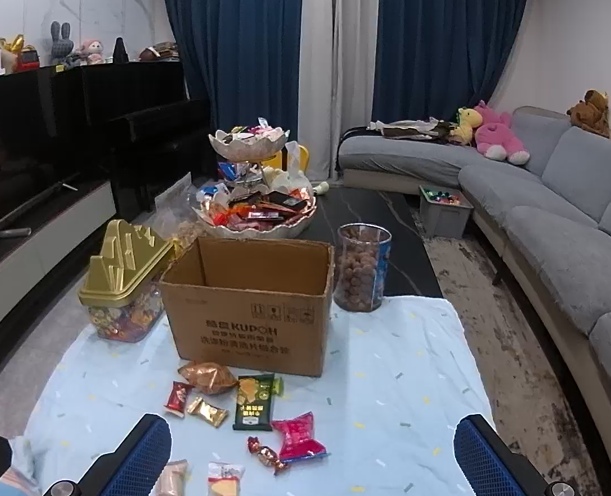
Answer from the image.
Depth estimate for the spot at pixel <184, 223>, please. 80.9 cm
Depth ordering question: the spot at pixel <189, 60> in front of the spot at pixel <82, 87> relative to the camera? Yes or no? no
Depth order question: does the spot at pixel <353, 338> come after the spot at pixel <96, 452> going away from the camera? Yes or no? yes
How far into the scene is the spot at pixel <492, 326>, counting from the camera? 119.7 cm
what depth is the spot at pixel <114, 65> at 175.3 cm
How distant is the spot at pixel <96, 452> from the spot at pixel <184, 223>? 56.5 cm
